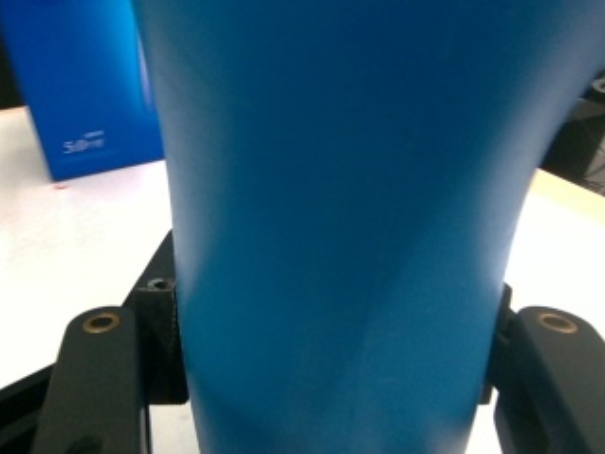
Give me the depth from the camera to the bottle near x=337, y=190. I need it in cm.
4.9 centimeters

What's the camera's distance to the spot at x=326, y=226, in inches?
2.0 inches

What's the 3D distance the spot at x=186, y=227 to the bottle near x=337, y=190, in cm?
2.5 centimeters

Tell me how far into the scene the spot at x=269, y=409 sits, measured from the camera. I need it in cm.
6.6 centimeters

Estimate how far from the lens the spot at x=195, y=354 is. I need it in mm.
71 millimeters

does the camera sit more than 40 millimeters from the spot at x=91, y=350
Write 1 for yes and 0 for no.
1

